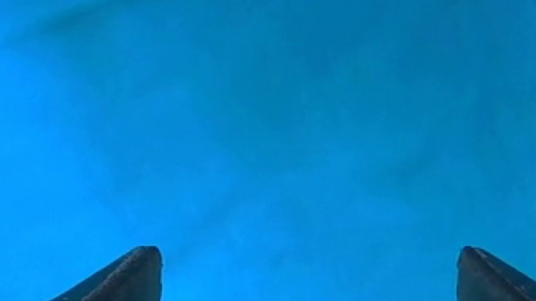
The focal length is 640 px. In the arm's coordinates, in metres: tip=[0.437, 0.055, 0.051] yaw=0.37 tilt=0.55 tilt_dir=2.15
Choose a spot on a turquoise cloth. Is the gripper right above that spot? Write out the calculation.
Turquoise cloth: pixel (233, 28)
Spot straight below the gripper: (324, 204)
Error right in the image ≈ -0.024 m
Error up in the image ≈ 0.050 m
Image right, in the arm's axes = (cos(yaw), sin(yaw)) = (cos(0.37), sin(0.37)) = (0.932, 0.362)
Image up, in the arm's axes = (-sin(yaw), cos(yaw)) = (-0.362, 0.932)
Move = error right · image right + error up · image up = -0.024 · (0.932, 0.362) + 0.050 · (-0.362, 0.932) = (-0.040, 0.038) m
Goal = tip + move = (0.437, 0.055) + (-0.040, 0.038) = (0.397, 0.093) m
Distance to move = √((-0.040)² + 0.038²) = 0.055 m
Lined up (within 0.02 m)? 0.055 ≥ 0.02, so no
